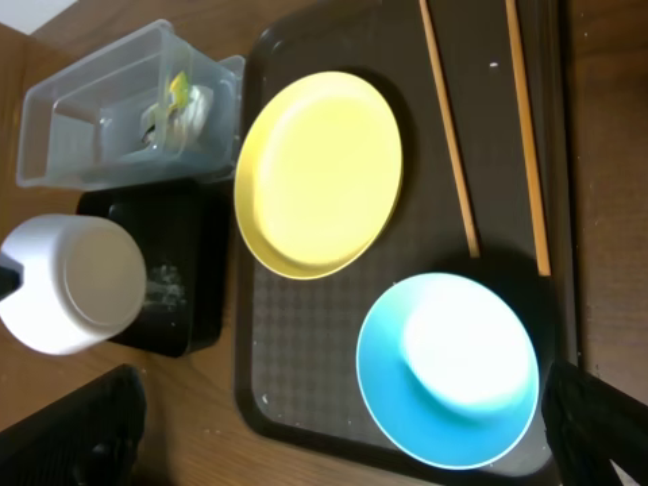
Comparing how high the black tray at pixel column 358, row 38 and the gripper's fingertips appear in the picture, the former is higher.
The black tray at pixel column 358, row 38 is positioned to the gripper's right.
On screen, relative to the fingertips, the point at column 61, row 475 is lower.
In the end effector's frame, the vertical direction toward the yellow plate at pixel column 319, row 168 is down.
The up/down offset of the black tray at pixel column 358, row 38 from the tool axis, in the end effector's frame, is 2.9 in up.
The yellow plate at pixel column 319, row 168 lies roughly 12.8 in from the fingertips.
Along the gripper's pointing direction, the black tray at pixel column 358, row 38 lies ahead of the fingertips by 14.2 in.
